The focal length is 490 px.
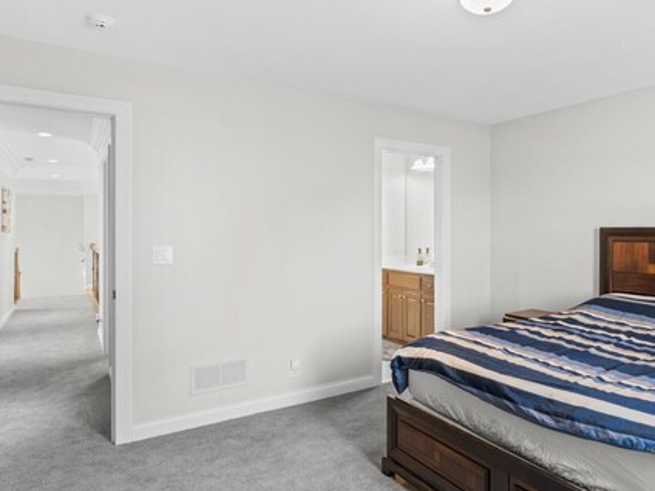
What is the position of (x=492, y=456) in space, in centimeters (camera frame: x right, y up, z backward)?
(70, -90, -202)

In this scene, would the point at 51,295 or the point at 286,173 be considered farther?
the point at 51,295

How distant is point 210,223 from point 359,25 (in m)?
1.70

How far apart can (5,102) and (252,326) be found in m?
2.03

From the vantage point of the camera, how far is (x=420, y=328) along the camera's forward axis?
197 inches

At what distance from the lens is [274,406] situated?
3.75m

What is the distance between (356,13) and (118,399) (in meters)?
2.72

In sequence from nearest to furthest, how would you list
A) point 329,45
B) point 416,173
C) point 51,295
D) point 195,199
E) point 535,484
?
point 535,484 → point 329,45 → point 195,199 → point 416,173 → point 51,295

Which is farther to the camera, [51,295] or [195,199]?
[51,295]

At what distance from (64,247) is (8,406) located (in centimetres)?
800

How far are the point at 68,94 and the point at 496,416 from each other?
2.99 meters

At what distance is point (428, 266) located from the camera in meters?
5.31

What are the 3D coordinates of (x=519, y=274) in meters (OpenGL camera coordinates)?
(1.85, -0.27, -4.51)

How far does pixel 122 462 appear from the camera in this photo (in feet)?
9.83

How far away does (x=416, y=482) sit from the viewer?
2447 mm

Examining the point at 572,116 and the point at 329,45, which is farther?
the point at 572,116

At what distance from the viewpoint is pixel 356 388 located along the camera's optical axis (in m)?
4.12

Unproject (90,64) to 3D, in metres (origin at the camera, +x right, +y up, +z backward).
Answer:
(-1.44, 1.12, -3.16)

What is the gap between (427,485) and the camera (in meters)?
2.39

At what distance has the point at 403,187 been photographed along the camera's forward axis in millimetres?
6357

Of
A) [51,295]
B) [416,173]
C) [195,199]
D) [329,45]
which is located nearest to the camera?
[329,45]

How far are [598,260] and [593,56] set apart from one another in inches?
67.2

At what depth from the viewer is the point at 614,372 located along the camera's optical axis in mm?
2050
